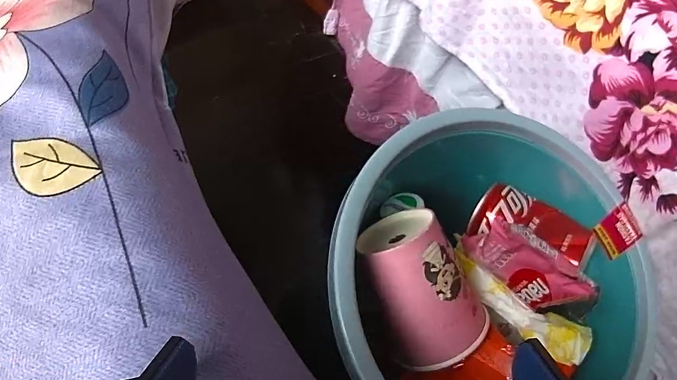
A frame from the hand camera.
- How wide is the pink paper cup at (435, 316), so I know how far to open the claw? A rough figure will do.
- 5 centimetres
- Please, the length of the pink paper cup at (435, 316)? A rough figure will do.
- 10 centimetres
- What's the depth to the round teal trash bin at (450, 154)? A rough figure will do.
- 27 centimetres
